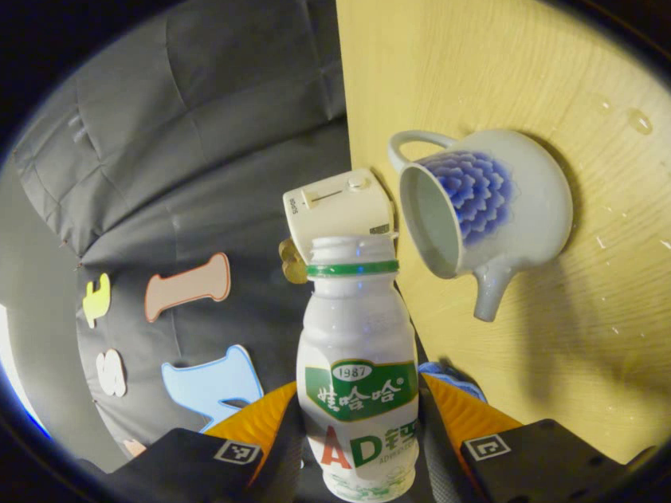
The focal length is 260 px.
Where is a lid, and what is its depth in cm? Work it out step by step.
Pixel: (354, 253)
Opposite edges: (312, 257), (394, 253)
Span in the image = sqrt((394 - 312)**2 + (257 - 253)**2) = 82 px
Actual span ~ 3.4 cm
Distance = focal length * actual span / span in the image = 260 * 3.4 / 82 = 10.8 cm
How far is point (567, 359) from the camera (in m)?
0.16
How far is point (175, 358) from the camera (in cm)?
51.8
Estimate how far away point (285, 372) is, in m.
0.53
